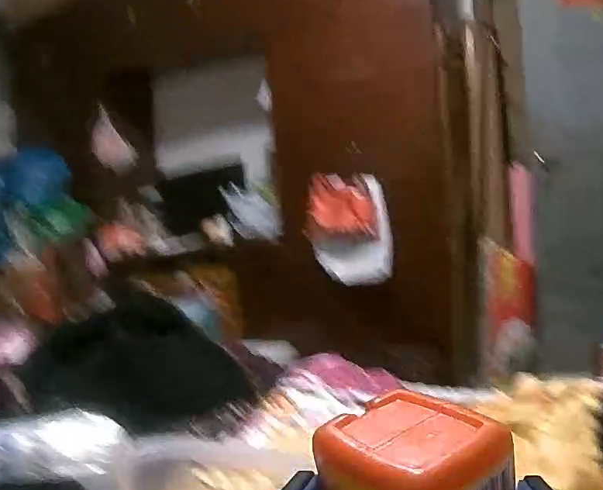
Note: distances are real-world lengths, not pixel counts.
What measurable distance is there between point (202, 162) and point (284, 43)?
1044 mm

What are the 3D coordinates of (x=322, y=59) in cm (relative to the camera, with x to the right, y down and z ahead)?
(6.4, -82.4, 248.5)

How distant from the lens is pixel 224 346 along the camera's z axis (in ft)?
5.118

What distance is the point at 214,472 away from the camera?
1.152 ft

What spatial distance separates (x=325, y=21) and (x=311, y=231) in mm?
948

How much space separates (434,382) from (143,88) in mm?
2450

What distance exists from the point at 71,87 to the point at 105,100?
0.830 ft

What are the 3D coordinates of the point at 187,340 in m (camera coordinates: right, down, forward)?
(-0.305, 0.243, 1.506)

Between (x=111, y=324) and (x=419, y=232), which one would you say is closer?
(x=111, y=324)

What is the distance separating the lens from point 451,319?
93.53 inches

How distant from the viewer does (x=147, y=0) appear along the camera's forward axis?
286.3 cm

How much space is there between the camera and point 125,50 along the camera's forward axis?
297.0cm

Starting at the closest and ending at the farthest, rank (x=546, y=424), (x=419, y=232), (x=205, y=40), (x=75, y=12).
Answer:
(x=546, y=424) → (x=419, y=232) → (x=205, y=40) → (x=75, y=12)

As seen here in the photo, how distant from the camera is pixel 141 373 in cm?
136.7

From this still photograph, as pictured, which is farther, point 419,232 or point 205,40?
point 205,40

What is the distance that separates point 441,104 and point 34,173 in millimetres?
2164

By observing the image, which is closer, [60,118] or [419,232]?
[419,232]

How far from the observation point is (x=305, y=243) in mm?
2643

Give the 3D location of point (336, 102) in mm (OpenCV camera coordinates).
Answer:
(135, -622, 2486)

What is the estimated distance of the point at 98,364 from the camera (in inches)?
53.02

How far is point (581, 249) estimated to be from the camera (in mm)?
2379

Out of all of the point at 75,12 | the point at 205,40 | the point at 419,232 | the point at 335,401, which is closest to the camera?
the point at 335,401

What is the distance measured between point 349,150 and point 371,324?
0.772m
